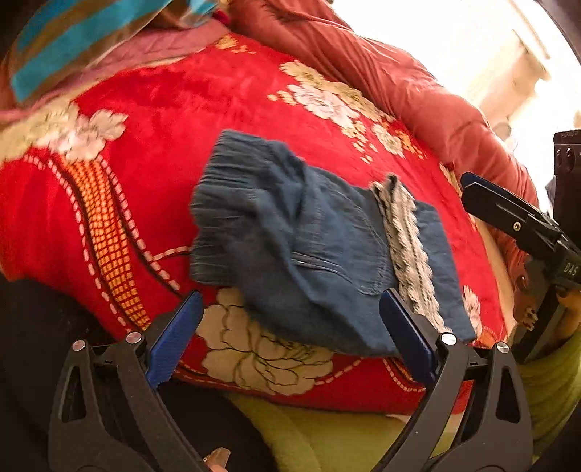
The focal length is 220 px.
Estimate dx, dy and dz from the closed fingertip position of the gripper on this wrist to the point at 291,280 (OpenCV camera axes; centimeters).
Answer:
(0.1, -0.9, -1.3)

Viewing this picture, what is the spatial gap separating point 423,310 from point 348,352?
0.092 metres

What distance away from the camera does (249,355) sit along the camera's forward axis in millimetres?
126

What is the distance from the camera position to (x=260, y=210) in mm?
115

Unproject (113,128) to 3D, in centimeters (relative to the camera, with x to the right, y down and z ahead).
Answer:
(-17.9, -10.6, 15.6)

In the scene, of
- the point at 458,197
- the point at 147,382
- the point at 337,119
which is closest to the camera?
the point at 147,382

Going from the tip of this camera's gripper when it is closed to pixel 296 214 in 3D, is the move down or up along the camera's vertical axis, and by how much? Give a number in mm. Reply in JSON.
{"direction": "up", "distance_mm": 46}

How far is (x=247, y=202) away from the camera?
4.51 inches

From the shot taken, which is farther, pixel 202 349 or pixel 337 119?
pixel 337 119

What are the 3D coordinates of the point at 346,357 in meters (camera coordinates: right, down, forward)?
(0.044, 0.096, 0.150)

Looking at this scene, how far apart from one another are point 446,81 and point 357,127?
72.7 cm

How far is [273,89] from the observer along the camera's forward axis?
34.2cm

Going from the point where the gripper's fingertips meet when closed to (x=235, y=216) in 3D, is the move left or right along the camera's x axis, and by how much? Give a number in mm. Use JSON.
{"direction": "left", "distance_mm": 29}

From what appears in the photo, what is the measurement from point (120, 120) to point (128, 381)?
245 mm

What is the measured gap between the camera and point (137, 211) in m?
0.131

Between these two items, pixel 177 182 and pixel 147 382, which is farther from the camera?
pixel 177 182

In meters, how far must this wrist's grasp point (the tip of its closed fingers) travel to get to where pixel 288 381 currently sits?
0.069

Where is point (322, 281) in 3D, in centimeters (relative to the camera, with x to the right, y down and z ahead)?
(1.9, 2.9, 13.1)

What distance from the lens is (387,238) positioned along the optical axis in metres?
0.221

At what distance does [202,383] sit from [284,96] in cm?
40.6

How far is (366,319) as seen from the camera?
6.09 inches

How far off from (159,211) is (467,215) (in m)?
0.674

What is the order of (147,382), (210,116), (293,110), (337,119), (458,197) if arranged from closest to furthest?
(147,382), (210,116), (293,110), (337,119), (458,197)

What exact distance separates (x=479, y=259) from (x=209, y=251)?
0.560 metres

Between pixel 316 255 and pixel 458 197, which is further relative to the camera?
pixel 458 197

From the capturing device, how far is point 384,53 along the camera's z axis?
1.743 ft

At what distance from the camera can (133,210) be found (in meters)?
0.130
